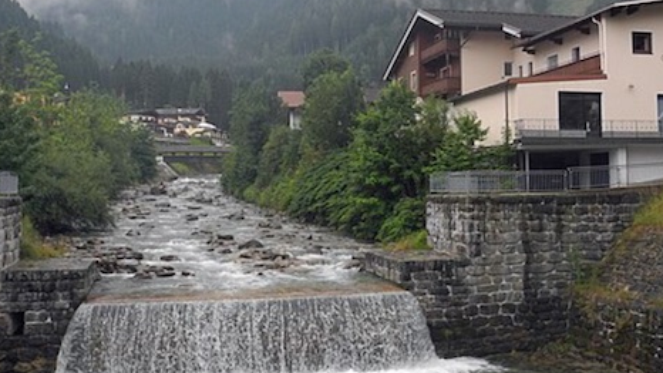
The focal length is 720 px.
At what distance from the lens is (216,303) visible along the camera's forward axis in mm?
20334

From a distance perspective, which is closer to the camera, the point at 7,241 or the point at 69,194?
the point at 7,241

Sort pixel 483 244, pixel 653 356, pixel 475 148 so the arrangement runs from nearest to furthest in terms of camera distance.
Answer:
pixel 653 356 → pixel 483 244 → pixel 475 148

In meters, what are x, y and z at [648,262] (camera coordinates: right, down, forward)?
(9.46, 2.27, 21.22)

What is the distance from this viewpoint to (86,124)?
63.9 m

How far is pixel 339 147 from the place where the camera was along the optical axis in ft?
173

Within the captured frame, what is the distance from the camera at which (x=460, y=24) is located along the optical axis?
140 feet

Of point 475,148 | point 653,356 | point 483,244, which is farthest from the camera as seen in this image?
point 475,148

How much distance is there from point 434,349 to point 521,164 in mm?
14052

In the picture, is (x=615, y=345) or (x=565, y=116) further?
(x=565, y=116)

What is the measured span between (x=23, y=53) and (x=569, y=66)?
1894 inches

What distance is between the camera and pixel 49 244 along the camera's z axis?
32.2 meters

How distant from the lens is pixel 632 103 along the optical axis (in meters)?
32.8

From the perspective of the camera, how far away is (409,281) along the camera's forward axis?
2226 cm

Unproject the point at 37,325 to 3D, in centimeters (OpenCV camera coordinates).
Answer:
(-794, 376, 1979)

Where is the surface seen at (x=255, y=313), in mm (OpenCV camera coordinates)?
(-2124, 3568, 20260)

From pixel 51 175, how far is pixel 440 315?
23.4 m

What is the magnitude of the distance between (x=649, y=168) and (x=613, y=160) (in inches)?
63.2

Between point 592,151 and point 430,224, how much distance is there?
473 inches

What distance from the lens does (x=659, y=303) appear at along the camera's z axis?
770 inches

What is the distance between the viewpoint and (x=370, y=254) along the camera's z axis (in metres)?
26.2

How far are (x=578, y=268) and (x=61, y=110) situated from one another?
161 ft
